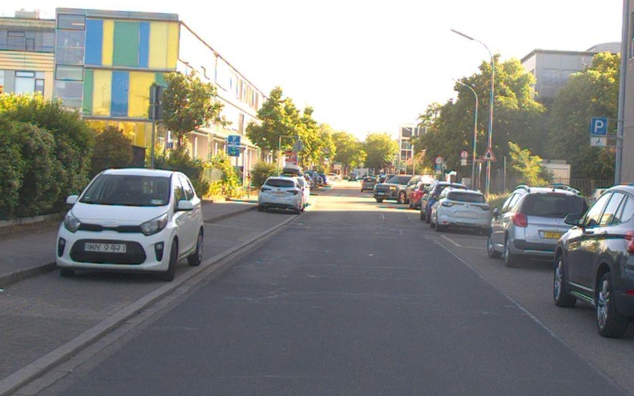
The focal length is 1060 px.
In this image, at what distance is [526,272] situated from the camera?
18.9 m

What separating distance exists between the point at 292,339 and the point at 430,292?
15.3 feet

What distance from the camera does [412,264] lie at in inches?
771

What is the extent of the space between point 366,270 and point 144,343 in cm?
798

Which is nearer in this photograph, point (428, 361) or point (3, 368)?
point (3, 368)

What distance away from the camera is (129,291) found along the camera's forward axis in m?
13.8

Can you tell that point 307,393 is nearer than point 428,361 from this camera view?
Yes

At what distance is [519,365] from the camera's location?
9.15m

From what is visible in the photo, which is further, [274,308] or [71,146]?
[71,146]

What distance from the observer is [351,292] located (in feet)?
47.6

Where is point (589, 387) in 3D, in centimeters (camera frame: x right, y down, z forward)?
(216, 143, 831)

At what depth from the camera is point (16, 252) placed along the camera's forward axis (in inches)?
667

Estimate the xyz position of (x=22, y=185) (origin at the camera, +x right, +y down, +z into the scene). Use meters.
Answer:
(-5.54, -0.23, 20.36)

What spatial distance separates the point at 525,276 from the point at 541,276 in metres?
0.29

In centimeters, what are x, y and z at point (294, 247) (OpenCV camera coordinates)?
(-50, 104, 2362)

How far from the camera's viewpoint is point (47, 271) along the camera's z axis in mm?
15317

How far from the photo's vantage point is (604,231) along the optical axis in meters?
11.9

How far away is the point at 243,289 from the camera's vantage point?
14630mm

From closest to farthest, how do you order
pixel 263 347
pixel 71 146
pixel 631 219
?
1. pixel 263 347
2. pixel 631 219
3. pixel 71 146

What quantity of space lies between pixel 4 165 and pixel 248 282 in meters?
6.31

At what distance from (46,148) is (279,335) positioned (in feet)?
39.3

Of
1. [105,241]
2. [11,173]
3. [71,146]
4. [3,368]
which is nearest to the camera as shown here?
[3,368]

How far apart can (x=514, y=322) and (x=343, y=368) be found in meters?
3.58
